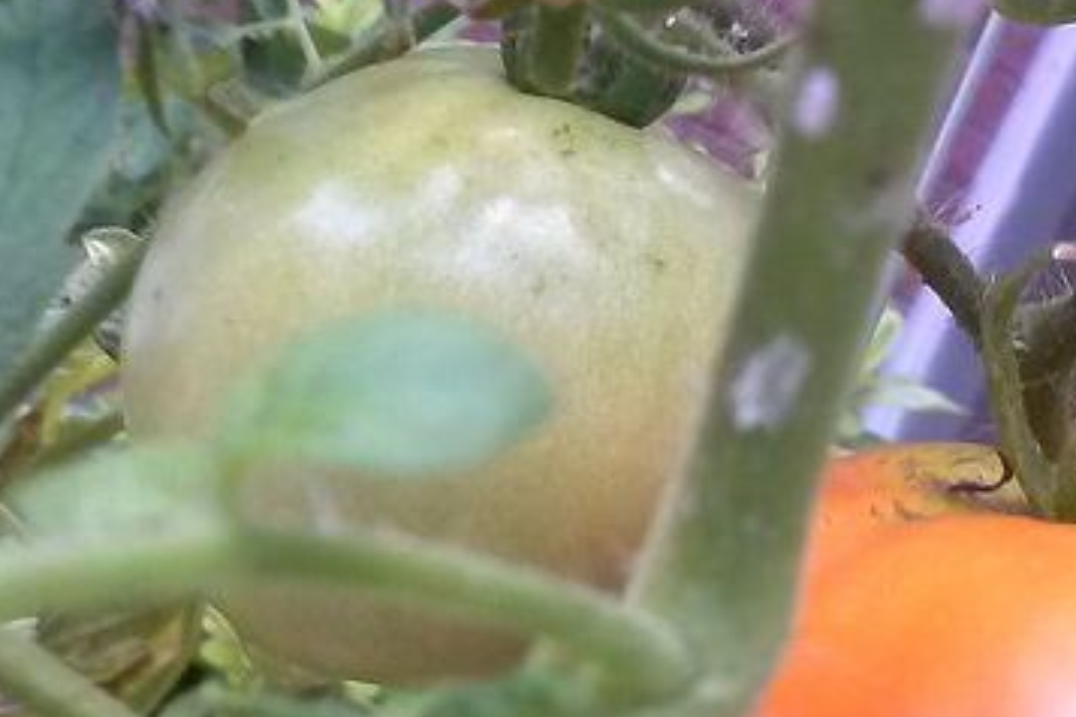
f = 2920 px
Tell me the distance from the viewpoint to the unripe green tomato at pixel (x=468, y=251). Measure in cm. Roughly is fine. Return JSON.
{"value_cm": 25}
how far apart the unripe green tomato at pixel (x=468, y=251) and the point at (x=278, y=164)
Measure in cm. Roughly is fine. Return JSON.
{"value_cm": 2}
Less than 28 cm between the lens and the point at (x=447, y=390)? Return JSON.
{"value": true}
